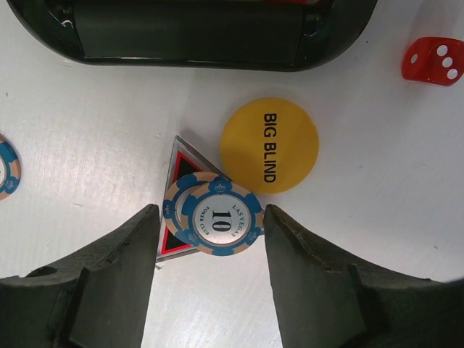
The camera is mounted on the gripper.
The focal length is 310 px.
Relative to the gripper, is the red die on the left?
no
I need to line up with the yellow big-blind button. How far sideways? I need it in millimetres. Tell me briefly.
28 mm right.
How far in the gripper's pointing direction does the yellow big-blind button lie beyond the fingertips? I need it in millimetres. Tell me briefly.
About 25 mm along the axis.
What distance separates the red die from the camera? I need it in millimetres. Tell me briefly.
Maybe 125 mm.
